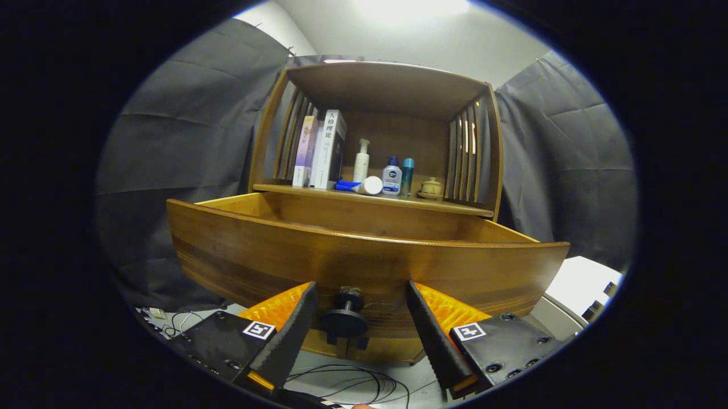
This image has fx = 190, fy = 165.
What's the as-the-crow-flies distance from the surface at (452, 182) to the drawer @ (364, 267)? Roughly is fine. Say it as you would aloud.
Twenty-four inches.
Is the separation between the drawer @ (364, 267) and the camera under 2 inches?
No.
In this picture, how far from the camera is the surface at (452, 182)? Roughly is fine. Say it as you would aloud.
Twenty-five inches.
